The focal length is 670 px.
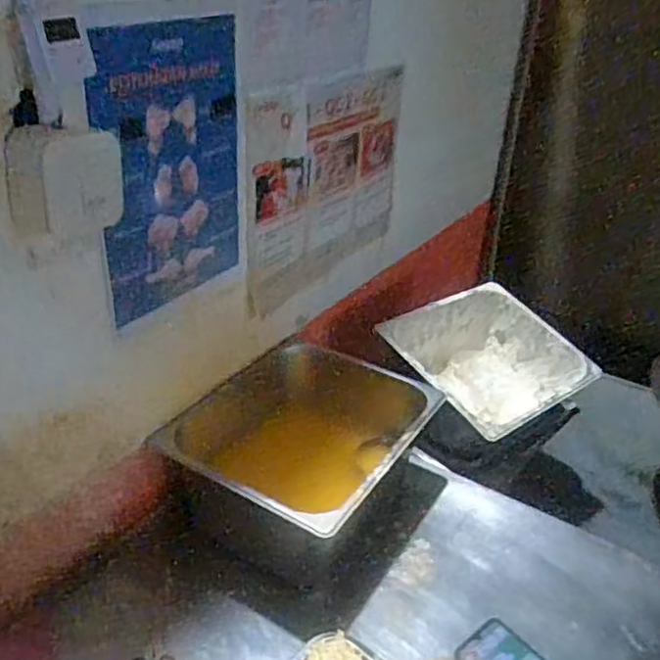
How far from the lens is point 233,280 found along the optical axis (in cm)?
85.5

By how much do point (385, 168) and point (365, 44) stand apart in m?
0.22

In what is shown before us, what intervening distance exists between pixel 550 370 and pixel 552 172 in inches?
23.51

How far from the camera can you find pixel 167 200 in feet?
2.32

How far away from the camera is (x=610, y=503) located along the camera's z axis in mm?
1245

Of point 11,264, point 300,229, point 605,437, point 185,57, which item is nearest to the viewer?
point 11,264

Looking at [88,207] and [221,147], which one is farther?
[221,147]

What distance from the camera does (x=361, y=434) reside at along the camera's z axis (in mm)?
955

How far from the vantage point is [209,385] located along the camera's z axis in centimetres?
86.9

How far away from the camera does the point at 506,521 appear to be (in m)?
0.91

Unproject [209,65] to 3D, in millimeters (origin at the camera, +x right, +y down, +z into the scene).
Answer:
(-127, -279, 700)

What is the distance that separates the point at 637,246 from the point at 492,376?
0.58 meters

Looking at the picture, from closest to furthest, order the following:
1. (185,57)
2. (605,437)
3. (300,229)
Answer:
(185,57) → (300,229) → (605,437)

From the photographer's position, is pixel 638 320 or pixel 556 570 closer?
pixel 556 570

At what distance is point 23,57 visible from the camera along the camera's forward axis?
51.6cm

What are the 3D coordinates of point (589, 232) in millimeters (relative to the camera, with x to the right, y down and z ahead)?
(600, -226, 1542)

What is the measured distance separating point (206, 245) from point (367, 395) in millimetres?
341

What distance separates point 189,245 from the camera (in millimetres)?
761

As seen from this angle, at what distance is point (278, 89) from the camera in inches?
32.07

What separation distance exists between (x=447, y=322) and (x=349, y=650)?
620 millimetres

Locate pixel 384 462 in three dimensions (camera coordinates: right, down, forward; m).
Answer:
(0.064, 0.157, 0.787)

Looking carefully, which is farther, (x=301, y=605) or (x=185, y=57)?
(x=301, y=605)

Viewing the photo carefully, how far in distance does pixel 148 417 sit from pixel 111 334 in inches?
5.20
